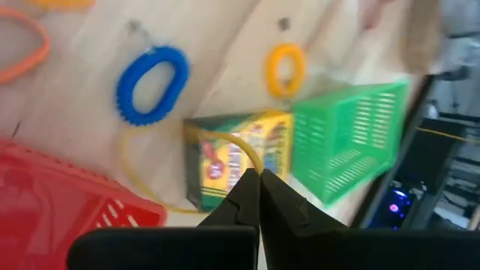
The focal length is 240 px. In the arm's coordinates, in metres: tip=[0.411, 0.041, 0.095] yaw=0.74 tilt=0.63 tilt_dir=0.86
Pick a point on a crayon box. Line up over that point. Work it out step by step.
Crayon box: at (236, 162)
Spot straight below the gripper: (174, 129)
Error right in the image ≈ 0.040 m
Error up in the image ≈ -0.029 m
Image right, in the arm's axes = (cos(yaw), sin(yaw)) = (cos(0.74), sin(0.74)) = (0.738, 0.674)
Image up, in the arm's axes = (-sin(yaw), cos(yaw)) = (-0.674, 0.738)
Move = error right · image right + error up · image up = 0.040 · (0.738, 0.674) + (-0.029) · (-0.674, 0.738) = (0.049, 0.006) m
New position = tip + move = (0.411, 0.041) + (0.049, 0.006) = (0.460, 0.047) m
Distance to move = √(0.049² + 0.006²) = 0.049 m
Lined up before the move (within 0.02 m)? 0.049 ≥ 0.02, so no
